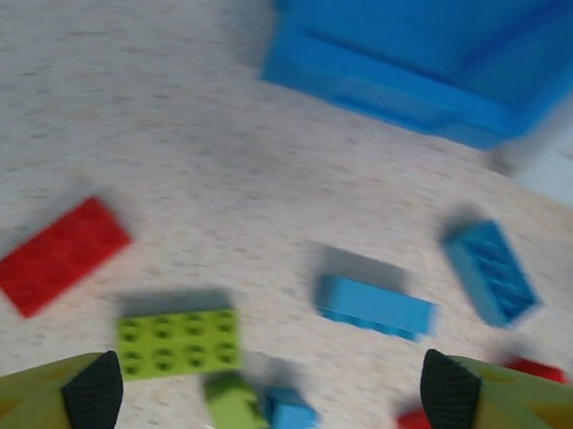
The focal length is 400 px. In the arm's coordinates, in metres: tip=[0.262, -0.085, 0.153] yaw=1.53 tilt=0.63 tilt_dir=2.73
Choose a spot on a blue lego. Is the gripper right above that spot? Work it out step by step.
Blue lego: at (375, 306)
Spot straight below the gripper: (213, 317)
Error right in the image ≈ 0.087 m
Error up in the image ≈ 0.006 m
Image right, in the arm's axes = (cos(yaw), sin(yaw)) = (cos(1.53), sin(1.53)) = (0.041, 0.999)
Image up, in the arm's axes = (-sin(yaw), cos(yaw)) = (-0.999, 0.041)
Move = error right · image right + error up · image up = 0.087 · (0.041, 0.999) + 0.006 · (-0.999, 0.041) = (-0.002, 0.087) m
Target = tip + move = (0.262, -0.085) + (-0.002, 0.087) = (0.260, 0.002) m
Length of the move = √((-0.002)² + 0.087²) = 0.087 m
Lined up (within 0.02 m)? 0.087 ≥ 0.02, so no
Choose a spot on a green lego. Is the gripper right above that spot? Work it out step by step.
Green lego: at (179, 342)
Spot straight below the gripper: (213, 317)
Error right in the image ≈ -0.017 m
Error up in the image ≈ -0.013 m
Image right, in the arm's axes = (cos(yaw), sin(yaw)) = (cos(1.53), sin(1.53)) = (0.041, 0.999)
Image up, in the arm's axes = (-sin(yaw), cos(yaw)) = (-0.999, 0.041)
Move = error right · image right + error up · image up = -0.017 · (0.041, 0.999) + (-0.013) · (-0.999, 0.041) = (0.012, -0.018) m
Target = tip + move = (0.262, -0.085) + (0.012, -0.018) = (0.274, -0.103) m
Length of the move = √(0.012² + (-0.018)²) = 0.022 m
Lined up (within 0.02 m)? 0.022 ≥ 0.02, so no
